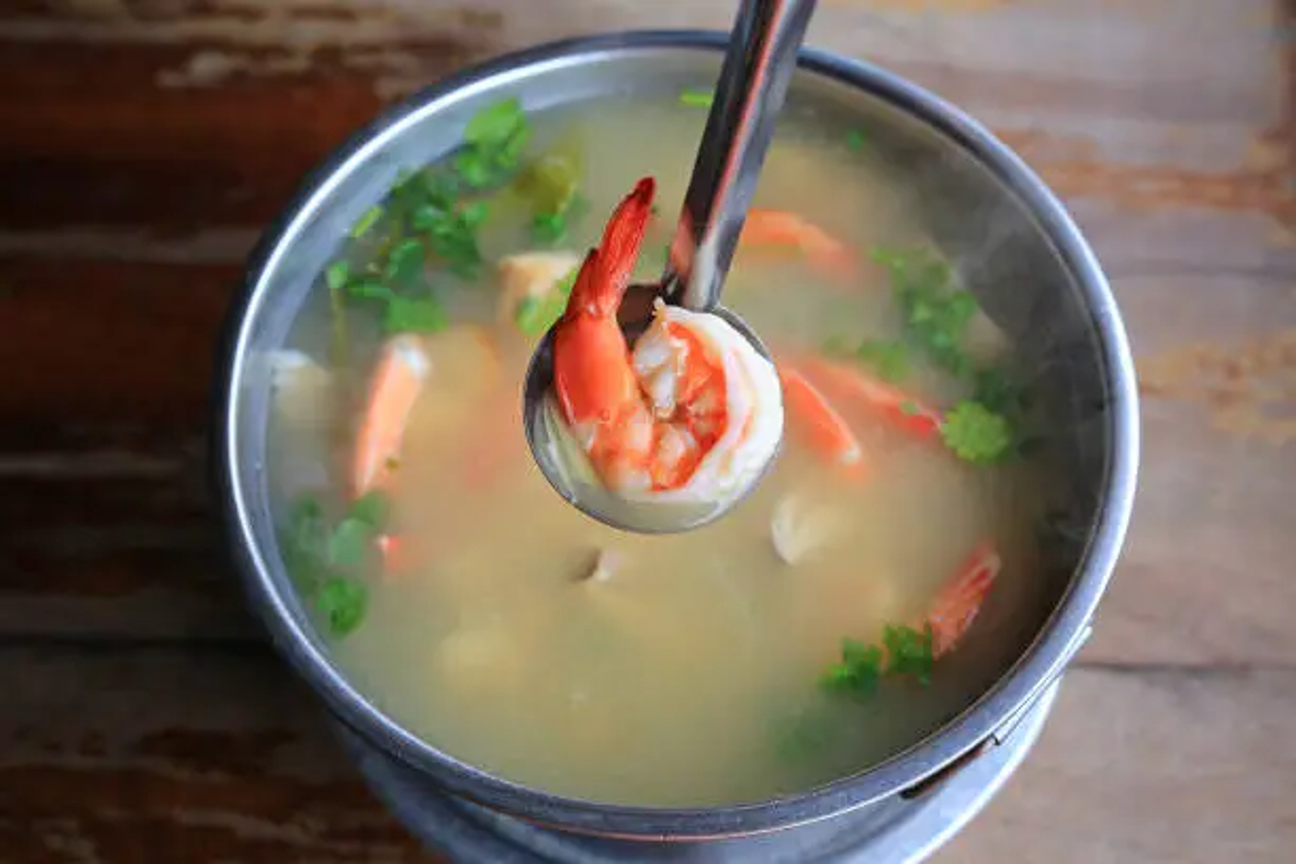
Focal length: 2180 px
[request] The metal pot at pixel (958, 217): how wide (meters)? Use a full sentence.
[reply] Measured across, the metal pot at pixel (958, 217) comes to 0.210 m.
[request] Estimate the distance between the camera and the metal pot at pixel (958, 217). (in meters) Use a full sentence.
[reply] The scene depth at the metal pot at pixel (958, 217) is 0.532 m.
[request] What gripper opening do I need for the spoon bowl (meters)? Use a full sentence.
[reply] A gripper closing on the spoon bowl needs an opening of about 0.056 m.
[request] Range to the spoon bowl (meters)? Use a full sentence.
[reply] Seen from the camera, the spoon bowl lies at a depth of 0.483 m.
